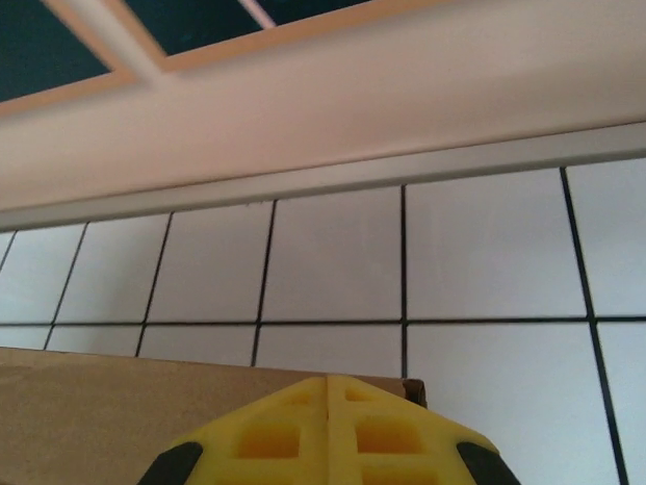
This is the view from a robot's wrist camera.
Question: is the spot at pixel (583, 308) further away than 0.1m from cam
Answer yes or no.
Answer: Yes

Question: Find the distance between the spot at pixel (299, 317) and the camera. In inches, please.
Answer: 11in

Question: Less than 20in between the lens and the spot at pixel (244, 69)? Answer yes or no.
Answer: Yes

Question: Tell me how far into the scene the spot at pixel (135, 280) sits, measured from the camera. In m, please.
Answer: 0.34m

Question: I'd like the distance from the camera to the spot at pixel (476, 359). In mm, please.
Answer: 229mm

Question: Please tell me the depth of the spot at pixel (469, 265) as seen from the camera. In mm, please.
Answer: 252mm

